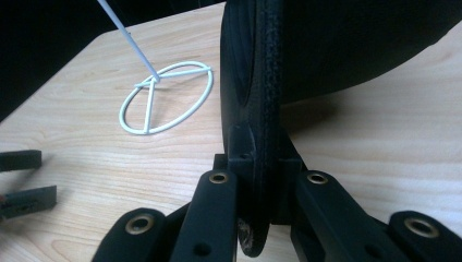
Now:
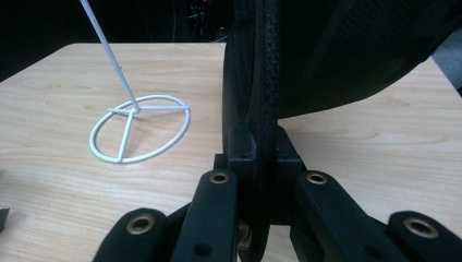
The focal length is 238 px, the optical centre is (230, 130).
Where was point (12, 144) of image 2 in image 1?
[59, 131]
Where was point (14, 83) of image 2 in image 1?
[58, 79]
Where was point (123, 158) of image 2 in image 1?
[150, 129]
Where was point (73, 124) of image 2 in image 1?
[106, 106]
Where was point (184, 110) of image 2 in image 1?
[207, 72]
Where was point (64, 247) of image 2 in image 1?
[103, 217]
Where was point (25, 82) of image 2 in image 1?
[66, 76]
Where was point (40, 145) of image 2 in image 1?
[80, 129]
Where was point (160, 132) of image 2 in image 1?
[184, 99]
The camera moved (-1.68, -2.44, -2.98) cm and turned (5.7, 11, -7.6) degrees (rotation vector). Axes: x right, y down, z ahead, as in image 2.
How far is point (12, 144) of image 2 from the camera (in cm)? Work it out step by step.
Match in image 1: (59, 131)
Lens distortion: small
With the camera's turn undone = (59, 131) rotated by (-5.7, -11, 7.6) degrees = (-23, 127)
Parallax in x = -23 − 12 = -35 px
Pixels from centre = -23 − 230 = -253 px
Depth = (focal length × move right − pixels from centre × move ahead) / parallax = (238 × (-1.68) − (-253) × (-2.98)) / (-35) = (-399.84 − 753.94) / (-35) = -1153.78 / (-35) = 33.0 cm
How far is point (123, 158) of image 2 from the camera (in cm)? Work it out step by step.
Match in image 1: (150, 129)
Lens distortion: small
With the camera's turn undone = (150, 129) rotated by (-5.7, -11, 7.6) degrees = (94, 139)
Parallax in x = 94 − 123 = -29 px
Pixels from centre = 94 − 230 = -136 px
Depth = (focal length × move right − pixels from centre × move ahead) / parallax = (238 × (-1.68) − (-136) × (-2.98)) / (-29) = (-399.84 − 405.28) / (-29) = -805.12 / (-29) = 27.8 cm
